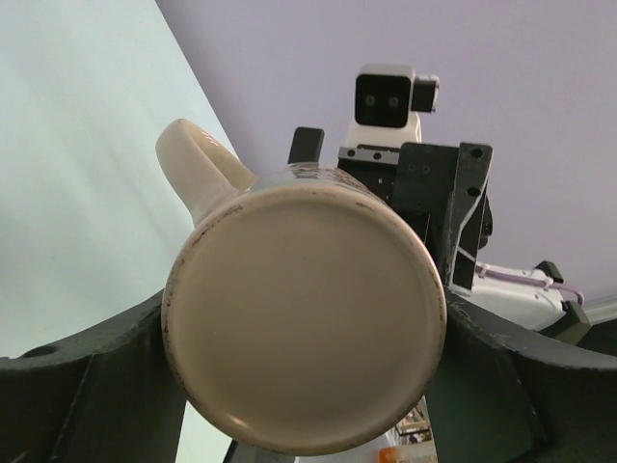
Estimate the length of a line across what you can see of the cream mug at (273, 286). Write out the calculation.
Physical size ≈ 7.0 cm
Edges: (165, 290), (439, 281)
Size in the image = √((439 - 165)² + (290 - 281)²) = 274 px
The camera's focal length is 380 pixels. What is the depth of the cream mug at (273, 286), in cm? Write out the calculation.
Depth = focal length × physical size / size in the image = 380 × 7.0 / 274 = 9.7 cm
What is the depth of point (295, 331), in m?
0.099
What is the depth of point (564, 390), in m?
0.052
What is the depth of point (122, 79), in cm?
51.2
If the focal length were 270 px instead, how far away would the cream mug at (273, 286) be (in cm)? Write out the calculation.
Depth = focal length × physical size / size in the image = 270 × 7.0 / 274 = 6.9 cm
